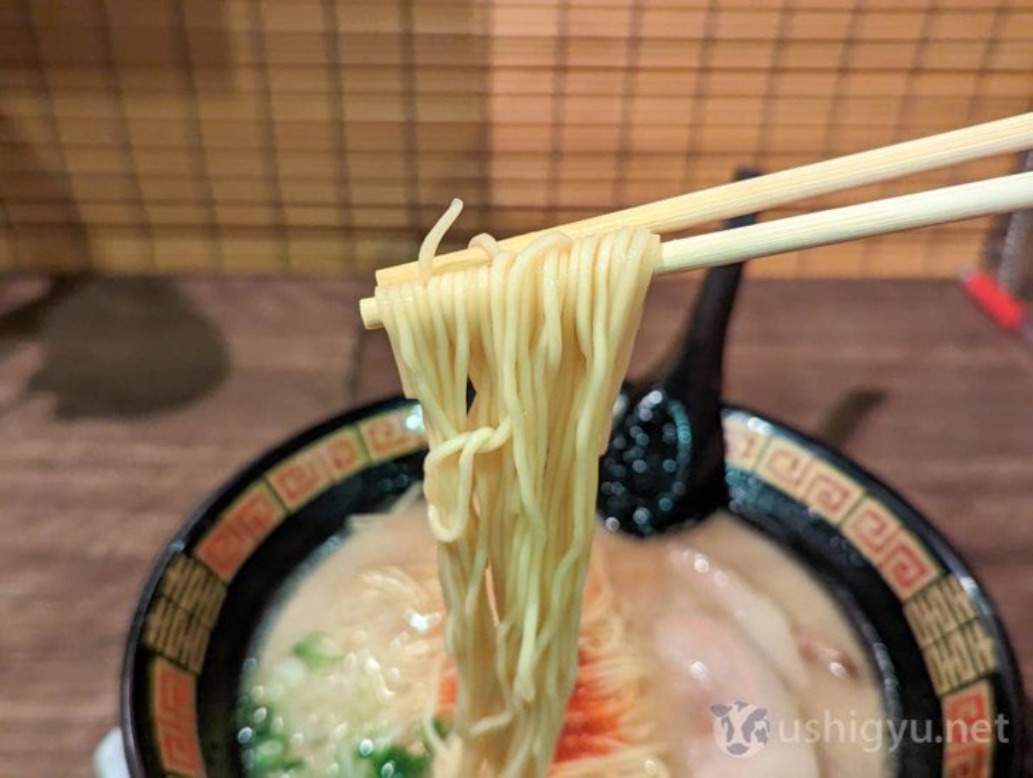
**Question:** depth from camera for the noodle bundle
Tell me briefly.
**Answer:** Depth: 0.334 meters.

